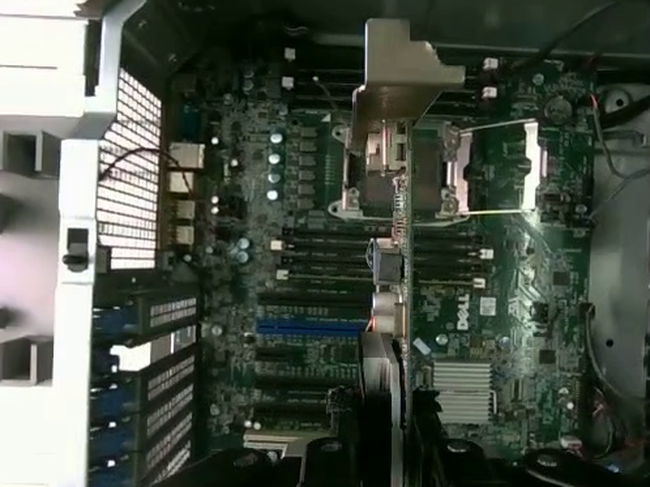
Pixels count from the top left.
- point (389, 29) vs point (137, 135) nearer: Point (389, 29).
- depth at point (25, 82): 16.2 inches.
- range to point (599, 152): 14.7 inches.
- point (137, 135) ↔ point (475, 169) distance: 9.0 inches.
